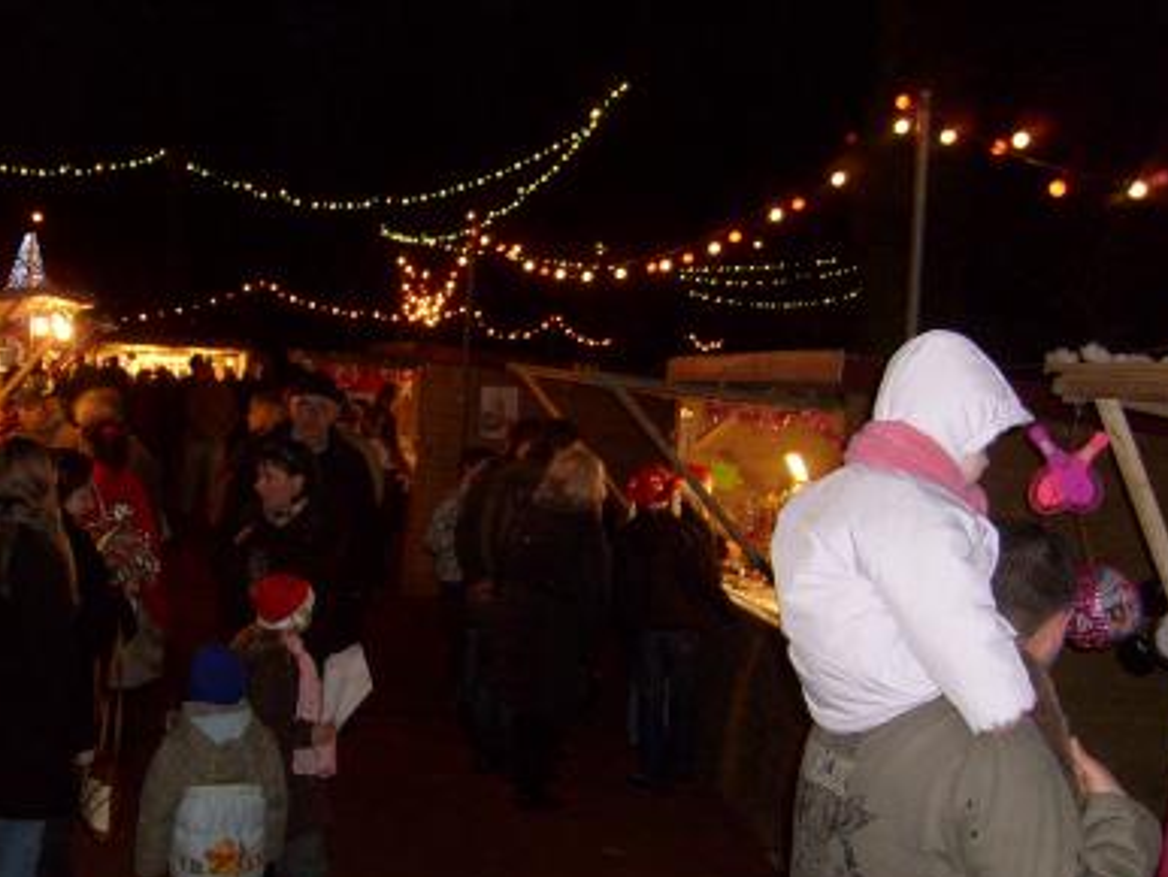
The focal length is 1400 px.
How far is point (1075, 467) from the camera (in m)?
4.30
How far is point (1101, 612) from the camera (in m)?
3.83
